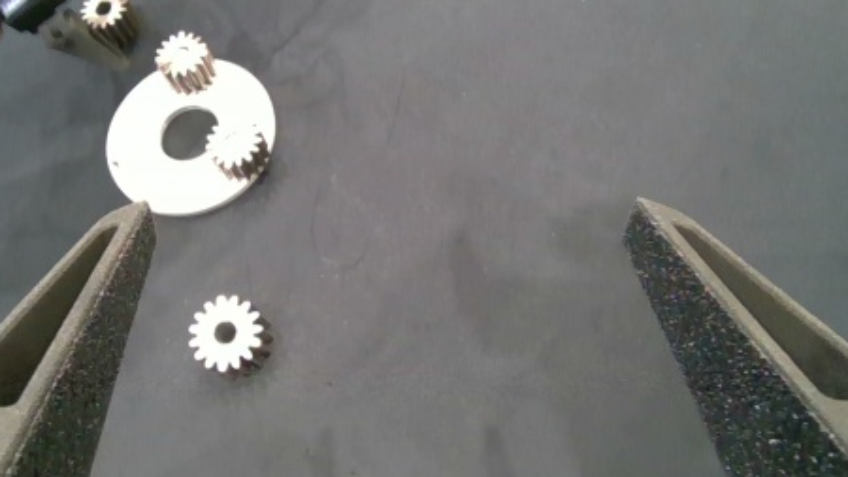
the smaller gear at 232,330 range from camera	42 centimetres
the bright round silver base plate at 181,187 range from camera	47 centimetres
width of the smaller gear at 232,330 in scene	5 centimetres
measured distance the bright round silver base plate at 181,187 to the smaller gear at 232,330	13 centimetres
